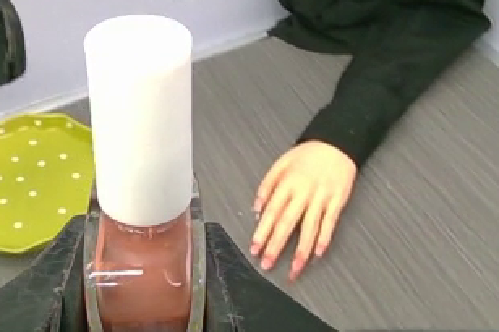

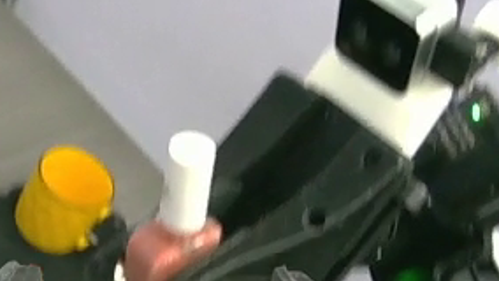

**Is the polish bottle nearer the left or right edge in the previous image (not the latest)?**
left

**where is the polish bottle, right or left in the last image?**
left

